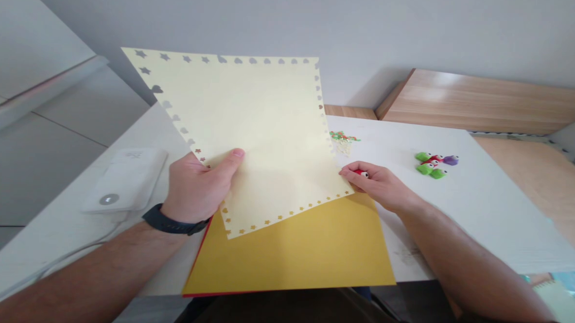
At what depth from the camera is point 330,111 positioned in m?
0.92

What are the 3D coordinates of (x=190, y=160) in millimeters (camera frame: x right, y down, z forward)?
(-121, -2, 211)

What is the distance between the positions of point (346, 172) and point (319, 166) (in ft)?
0.17

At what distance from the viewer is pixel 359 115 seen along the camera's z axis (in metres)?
0.92

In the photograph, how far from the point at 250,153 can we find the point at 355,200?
0.773 ft

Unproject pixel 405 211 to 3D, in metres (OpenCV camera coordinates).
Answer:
(0.180, 0.101, 0.207)

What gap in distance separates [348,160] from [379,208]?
0.15 meters

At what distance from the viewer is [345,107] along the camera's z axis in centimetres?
94.4

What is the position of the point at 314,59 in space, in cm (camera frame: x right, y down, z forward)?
(3.9, -19.4, 21.5)

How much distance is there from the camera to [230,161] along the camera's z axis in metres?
0.23

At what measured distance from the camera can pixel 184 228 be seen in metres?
0.19

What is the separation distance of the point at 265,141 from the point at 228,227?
16.5cm

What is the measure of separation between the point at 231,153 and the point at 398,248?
35.2 cm

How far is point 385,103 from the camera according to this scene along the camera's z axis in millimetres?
856

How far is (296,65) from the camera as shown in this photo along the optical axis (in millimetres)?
213

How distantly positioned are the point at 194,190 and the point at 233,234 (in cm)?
9.3

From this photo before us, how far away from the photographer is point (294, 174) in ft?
0.82

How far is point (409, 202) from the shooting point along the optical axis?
20.0cm
